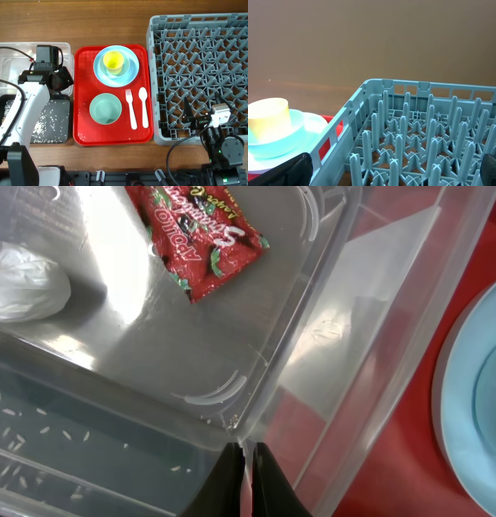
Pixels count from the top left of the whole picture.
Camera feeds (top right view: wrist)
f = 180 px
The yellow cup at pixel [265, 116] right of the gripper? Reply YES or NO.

NO

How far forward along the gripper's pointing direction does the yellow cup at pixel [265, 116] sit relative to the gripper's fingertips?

0.190 m ahead.

